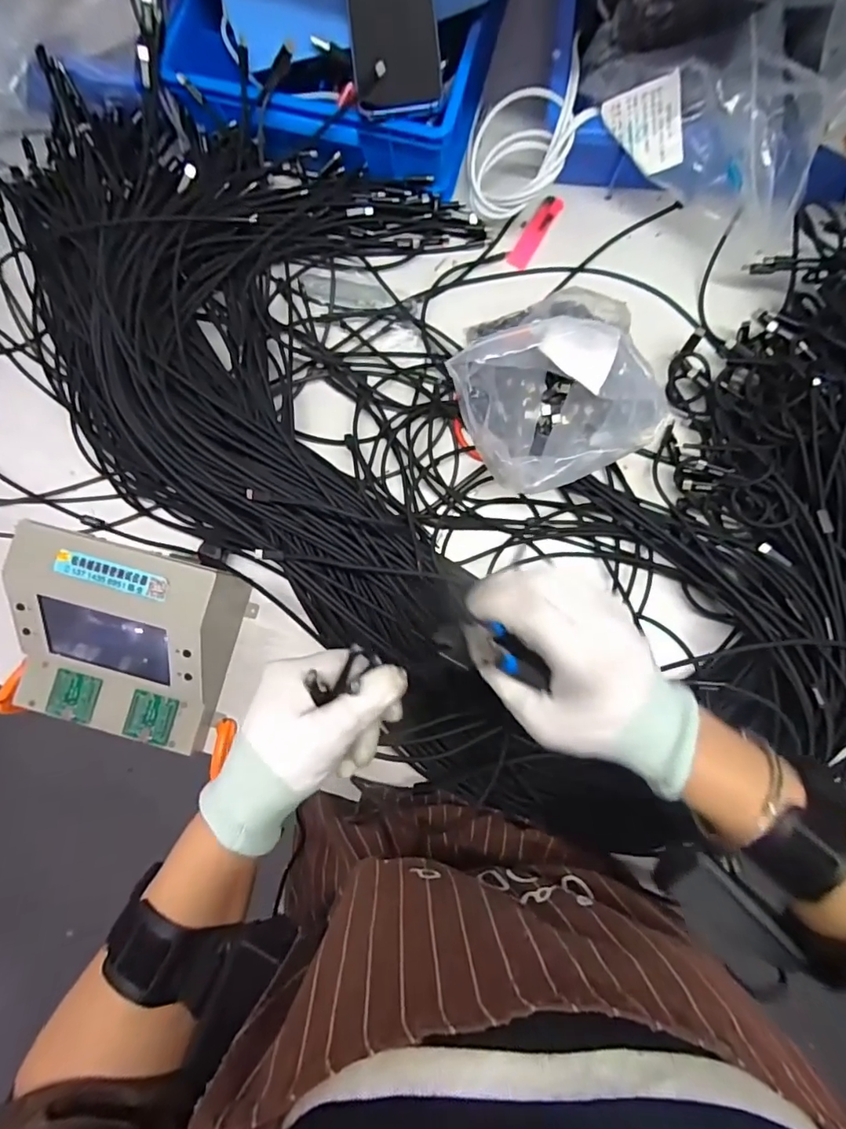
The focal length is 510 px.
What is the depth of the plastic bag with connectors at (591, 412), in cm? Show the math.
Endpoints: (470, 438), (643, 359)
True span ≈ 15.9 cm
Apparent span = √((643 - 470)² + (438 - 359)²) = 190 px
Depth = focal length × true span / apparent span = 510 × 15.9 / 190 = 42.7 cm
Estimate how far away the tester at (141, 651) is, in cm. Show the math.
Endpoints: (3, 580), (235, 646)
True span ≈ 20.7 cm
Apparent span = √((235 - 3)² + (646 - 580)²) = 241 px
Depth = focal length × true span / apparent span = 510 × 20.7 / 241 = 43.8 cm
